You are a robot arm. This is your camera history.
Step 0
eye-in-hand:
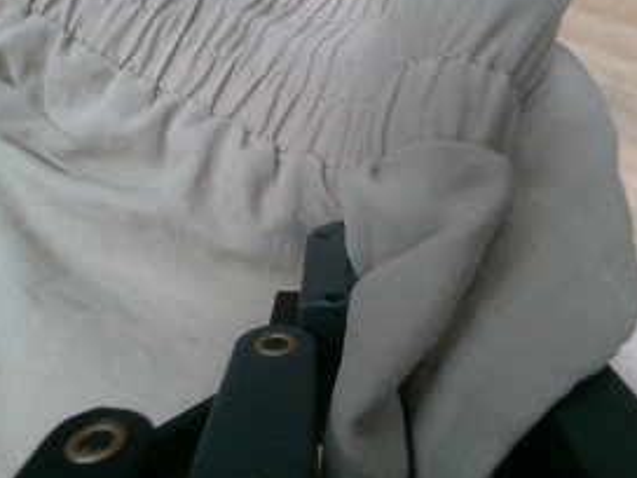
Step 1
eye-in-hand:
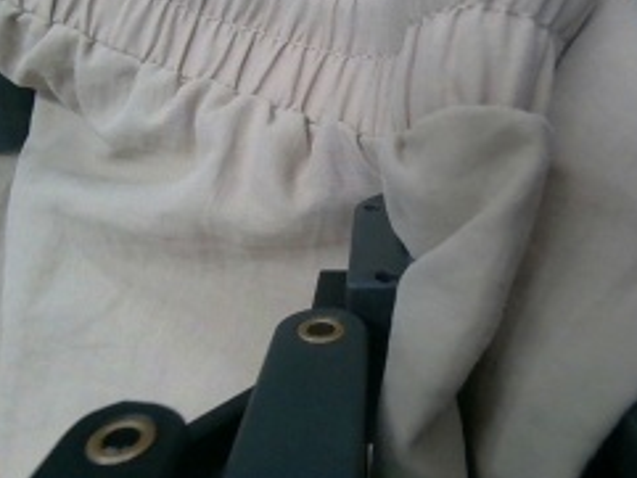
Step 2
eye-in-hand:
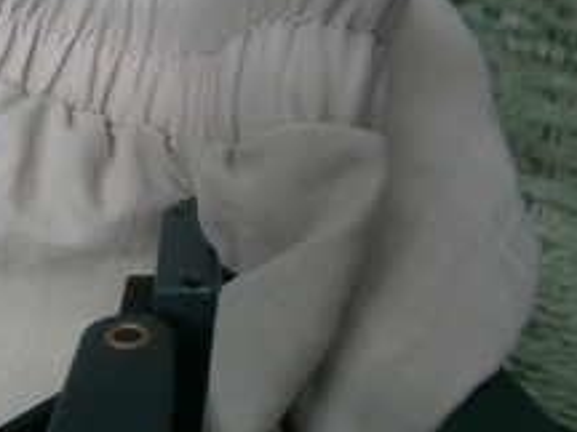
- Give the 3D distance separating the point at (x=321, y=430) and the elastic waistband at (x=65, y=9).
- approximately 11.6 cm
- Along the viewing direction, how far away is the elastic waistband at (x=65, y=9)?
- approximately 13.4 cm
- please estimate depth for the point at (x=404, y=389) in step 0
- approximately 6.8 cm
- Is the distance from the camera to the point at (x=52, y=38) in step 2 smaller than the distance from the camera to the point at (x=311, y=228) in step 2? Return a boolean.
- false
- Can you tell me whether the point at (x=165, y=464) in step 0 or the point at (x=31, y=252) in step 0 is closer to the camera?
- the point at (x=165, y=464) in step 0
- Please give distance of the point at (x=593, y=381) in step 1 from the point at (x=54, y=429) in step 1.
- approximately 11.3 cm
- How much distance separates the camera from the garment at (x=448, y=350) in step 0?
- approximately 6.5 cm
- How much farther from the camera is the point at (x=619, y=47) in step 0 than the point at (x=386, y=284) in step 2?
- 7.0 cm
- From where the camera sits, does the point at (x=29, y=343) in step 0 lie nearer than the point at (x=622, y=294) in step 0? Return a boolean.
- false
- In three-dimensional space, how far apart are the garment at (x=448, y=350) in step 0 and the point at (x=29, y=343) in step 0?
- approximately 10.8 cm
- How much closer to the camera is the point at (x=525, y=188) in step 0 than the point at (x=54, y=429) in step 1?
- 6.2 cm
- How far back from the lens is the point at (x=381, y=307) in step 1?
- approximately 8.2 cm
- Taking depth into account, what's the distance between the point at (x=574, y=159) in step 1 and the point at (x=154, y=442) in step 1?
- approximately 5.4 cm
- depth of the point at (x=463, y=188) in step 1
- approximately 6.6 cm
